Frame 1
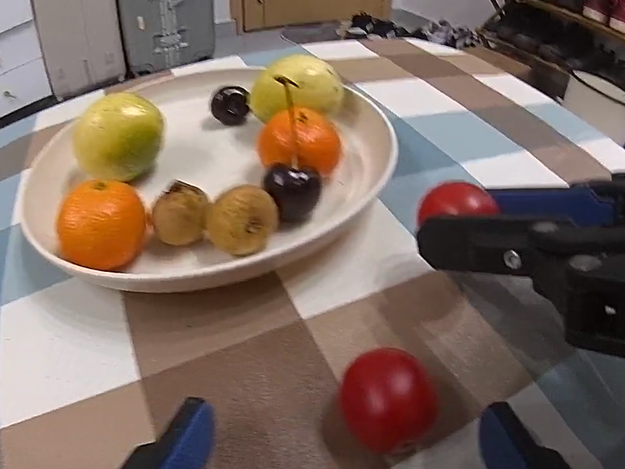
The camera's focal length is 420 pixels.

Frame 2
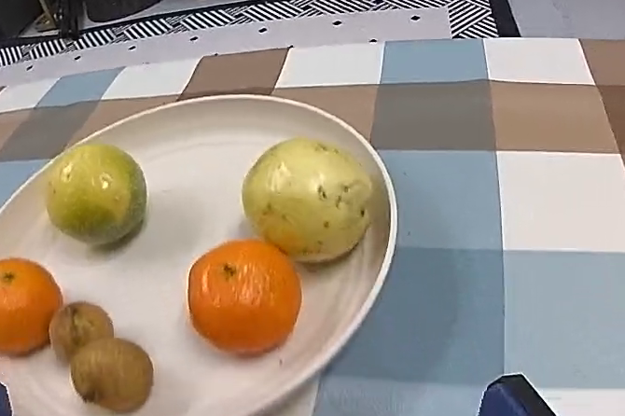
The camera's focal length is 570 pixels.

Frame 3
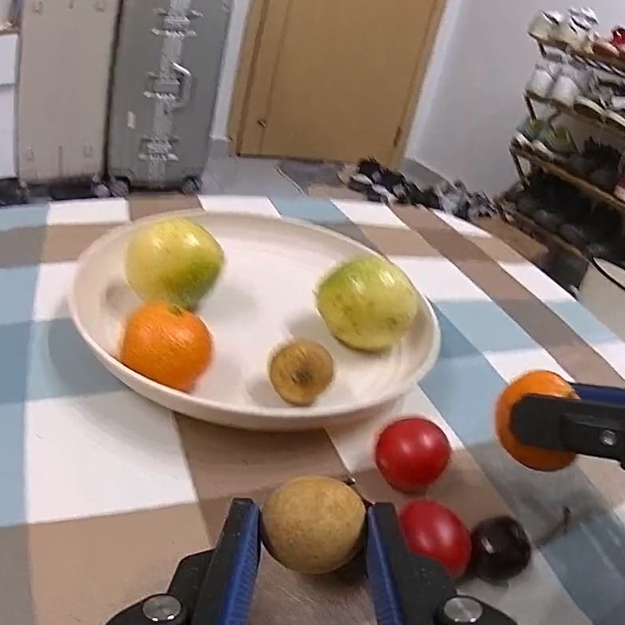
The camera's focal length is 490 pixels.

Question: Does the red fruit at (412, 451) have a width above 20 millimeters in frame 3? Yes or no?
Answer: yes

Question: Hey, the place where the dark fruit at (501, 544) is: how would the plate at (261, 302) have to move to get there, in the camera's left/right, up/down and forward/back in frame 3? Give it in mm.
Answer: right by 100 millimeters; down by 107 millimeters; back by 120 millimeters

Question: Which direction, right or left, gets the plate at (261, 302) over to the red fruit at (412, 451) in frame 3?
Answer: right

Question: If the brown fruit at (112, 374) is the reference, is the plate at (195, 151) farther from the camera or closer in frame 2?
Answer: farther

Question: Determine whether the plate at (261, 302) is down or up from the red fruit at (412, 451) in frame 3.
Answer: up

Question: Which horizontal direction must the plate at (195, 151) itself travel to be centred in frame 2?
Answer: right

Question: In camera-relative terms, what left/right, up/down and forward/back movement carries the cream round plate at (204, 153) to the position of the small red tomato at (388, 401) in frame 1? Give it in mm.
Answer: right by 92 millimeters; down by 109 millimeters; back by 110 millimeters

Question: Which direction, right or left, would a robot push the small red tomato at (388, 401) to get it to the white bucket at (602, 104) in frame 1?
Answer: right

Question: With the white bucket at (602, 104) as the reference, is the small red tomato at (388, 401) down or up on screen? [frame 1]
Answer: down

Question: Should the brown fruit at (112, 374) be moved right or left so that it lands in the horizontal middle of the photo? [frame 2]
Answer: right

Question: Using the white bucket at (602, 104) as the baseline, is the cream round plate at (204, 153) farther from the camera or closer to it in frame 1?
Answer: closer

